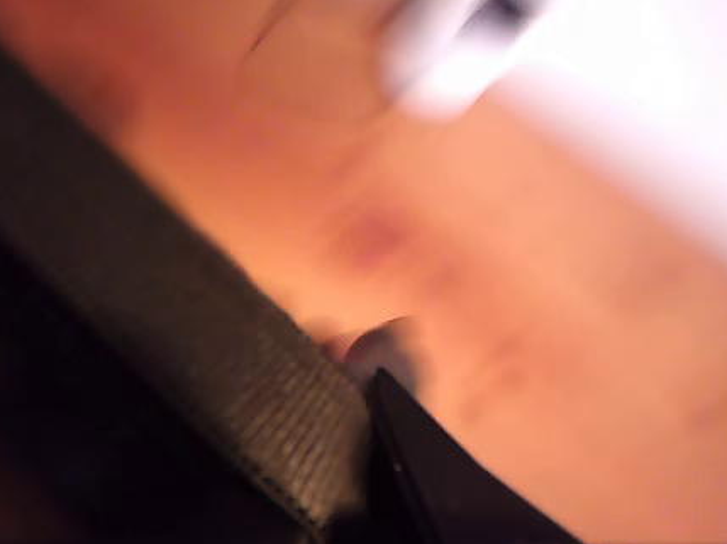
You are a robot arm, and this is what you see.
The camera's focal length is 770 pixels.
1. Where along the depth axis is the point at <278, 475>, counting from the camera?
That's 9.3 centimetres.
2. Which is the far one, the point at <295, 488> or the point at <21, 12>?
My answer is the point at <21, 12>.
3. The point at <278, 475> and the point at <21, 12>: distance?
Roughly 43.6 centimetres in a straight line.
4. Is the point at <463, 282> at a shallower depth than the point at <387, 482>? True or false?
false
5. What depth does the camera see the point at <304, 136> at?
About 48.7 centimetres from the camera.
